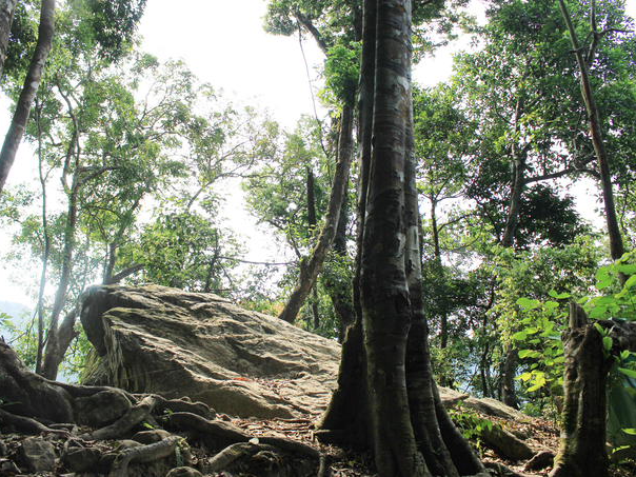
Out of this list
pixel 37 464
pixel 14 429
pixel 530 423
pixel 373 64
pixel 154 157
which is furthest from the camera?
pixel 154 157

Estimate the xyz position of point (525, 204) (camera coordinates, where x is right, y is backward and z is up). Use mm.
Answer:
(8254, -16290, 1340)

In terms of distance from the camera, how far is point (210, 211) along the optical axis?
538 inches

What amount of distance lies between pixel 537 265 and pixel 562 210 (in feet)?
23.0

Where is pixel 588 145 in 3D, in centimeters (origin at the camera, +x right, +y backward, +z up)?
(876, -1338, 301)

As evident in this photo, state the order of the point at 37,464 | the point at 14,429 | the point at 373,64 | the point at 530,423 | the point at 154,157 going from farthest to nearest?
the point at 154,157
the point at 530,423
the point at 373,64
the point at 14,429
the point at 37,464

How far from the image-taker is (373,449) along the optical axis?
350 centimetres

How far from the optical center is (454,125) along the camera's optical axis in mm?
15289

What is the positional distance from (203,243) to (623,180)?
13395mm

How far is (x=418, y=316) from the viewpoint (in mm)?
3872

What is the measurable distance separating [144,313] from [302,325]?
18.6 meters

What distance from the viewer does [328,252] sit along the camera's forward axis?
10.3m

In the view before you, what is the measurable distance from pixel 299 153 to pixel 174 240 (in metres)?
9.59

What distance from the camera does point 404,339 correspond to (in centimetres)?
334

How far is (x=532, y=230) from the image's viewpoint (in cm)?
1639

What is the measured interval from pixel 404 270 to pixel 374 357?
81 cm

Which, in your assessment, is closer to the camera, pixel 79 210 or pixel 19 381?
pixel 19 381

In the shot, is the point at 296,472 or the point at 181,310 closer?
the point at 296,472

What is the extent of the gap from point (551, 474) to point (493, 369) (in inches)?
524

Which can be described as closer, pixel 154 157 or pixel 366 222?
pixel 366 222

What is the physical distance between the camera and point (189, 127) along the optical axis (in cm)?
1923

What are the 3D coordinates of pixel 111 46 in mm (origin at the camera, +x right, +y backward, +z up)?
(-4282, -8168, 3962)

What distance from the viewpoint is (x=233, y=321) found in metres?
7.02
